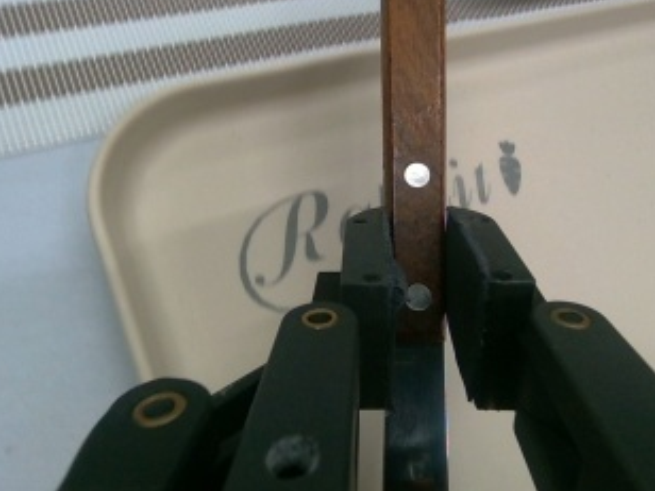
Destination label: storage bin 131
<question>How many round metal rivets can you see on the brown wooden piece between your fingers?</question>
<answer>There are two rivets.</answer>
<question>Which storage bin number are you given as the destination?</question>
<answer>Bin 131</answer>
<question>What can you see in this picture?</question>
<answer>Dark gripper fingers are around a utensil with a brown wooden handle and a metal part, above a beige tray with grey lettering, near a striped cloth.</answer>
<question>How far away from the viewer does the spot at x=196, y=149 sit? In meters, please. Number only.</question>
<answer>0.137</answer>
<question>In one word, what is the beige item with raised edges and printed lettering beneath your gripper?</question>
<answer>Tray</answer>
